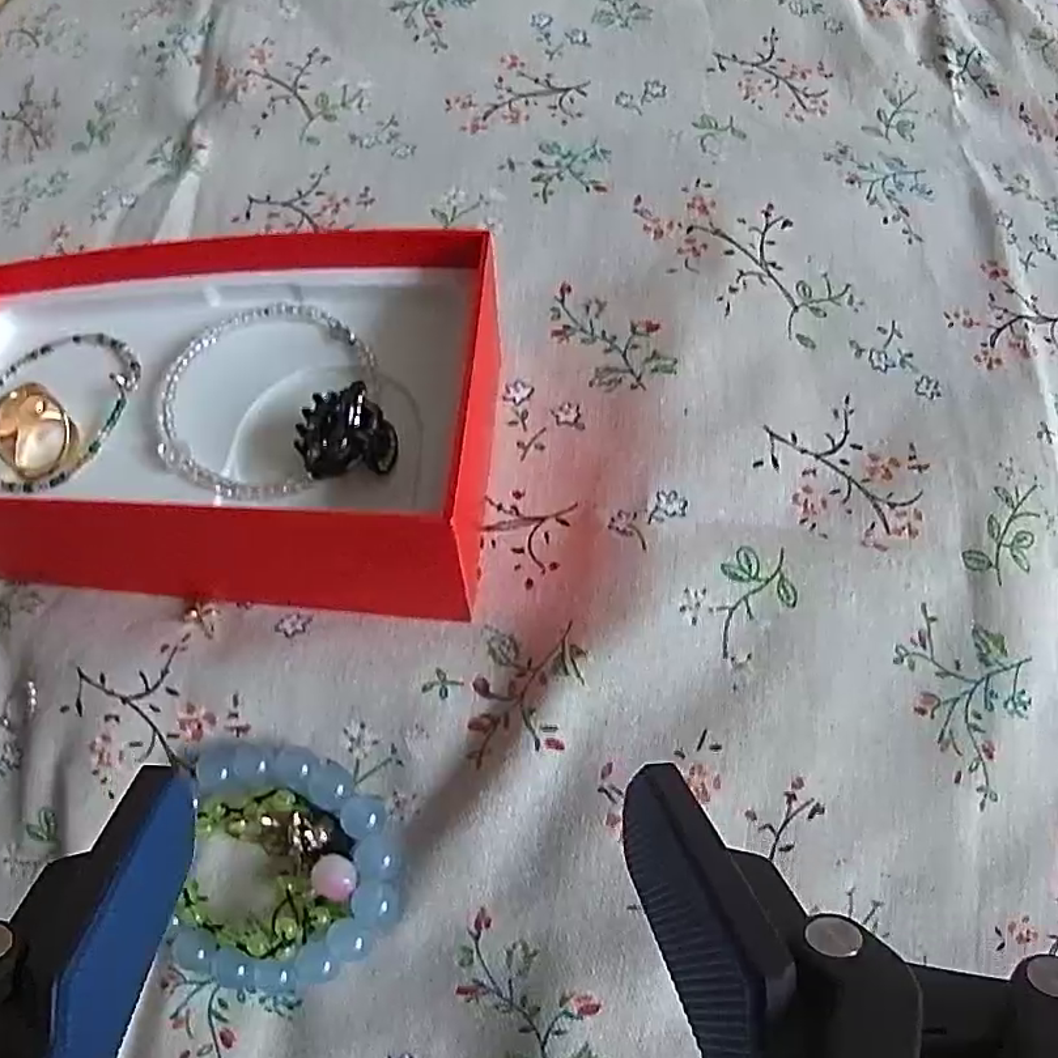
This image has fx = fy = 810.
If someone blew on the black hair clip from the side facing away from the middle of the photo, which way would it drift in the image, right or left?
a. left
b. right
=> b
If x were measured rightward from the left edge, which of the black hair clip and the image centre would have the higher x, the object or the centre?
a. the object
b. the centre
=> b
